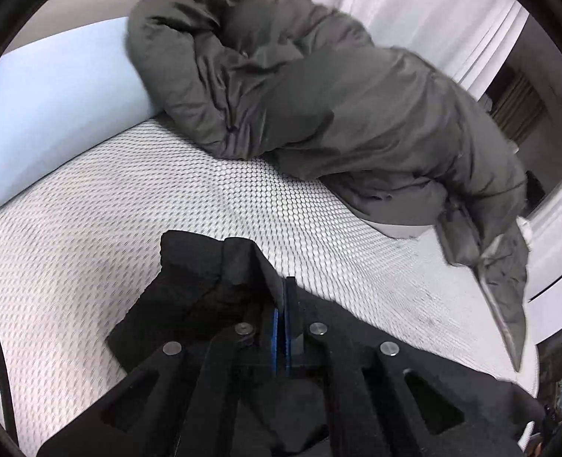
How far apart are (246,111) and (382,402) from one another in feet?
1.238

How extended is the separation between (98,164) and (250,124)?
0.246m

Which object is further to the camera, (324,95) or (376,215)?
(376,215)

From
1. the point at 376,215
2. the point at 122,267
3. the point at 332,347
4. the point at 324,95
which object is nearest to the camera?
the point at 332,347

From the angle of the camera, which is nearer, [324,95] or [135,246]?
[135,246]

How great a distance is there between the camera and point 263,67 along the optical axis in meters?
0.298

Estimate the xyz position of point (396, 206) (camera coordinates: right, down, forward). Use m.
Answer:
(0.224, -0.042, 0.403)

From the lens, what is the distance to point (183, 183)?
297mm

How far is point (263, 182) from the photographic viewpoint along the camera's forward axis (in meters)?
0.365

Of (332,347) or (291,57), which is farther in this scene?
(291,57)

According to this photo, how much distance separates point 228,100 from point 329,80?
0.164 meters

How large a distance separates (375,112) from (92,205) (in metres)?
0.424

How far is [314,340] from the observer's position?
0.074 meters

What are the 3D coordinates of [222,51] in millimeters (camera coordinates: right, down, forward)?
(-106, -317, 312)

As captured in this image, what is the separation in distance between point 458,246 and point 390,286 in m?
0.328

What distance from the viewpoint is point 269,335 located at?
0.079 m

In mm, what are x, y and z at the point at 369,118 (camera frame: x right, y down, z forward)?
(136, -169, 304)

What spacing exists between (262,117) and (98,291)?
32.2 cm

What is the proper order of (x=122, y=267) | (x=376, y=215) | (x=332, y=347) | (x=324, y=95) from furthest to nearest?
(x=376, y=215) → (x=324, y=95) → (x=122, y=267) → (x=332, y=347)

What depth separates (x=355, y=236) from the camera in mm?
385

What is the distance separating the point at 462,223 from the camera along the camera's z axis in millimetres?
508

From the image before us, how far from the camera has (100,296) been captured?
0.552ft

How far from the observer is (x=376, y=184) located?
1.245 ft
